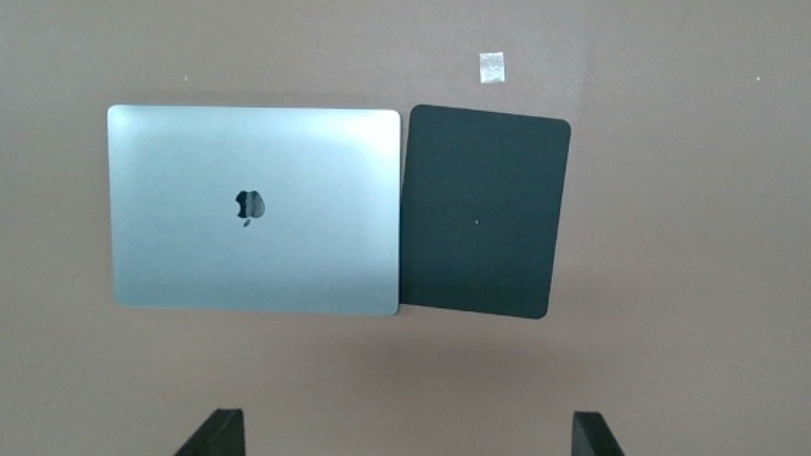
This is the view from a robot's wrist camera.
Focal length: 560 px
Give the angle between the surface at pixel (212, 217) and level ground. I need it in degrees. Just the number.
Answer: 1
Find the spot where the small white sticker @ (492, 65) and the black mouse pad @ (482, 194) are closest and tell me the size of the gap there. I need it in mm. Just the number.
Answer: 27
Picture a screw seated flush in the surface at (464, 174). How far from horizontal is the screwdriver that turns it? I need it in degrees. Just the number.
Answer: 90
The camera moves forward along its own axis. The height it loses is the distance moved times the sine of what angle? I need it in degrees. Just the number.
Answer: 80
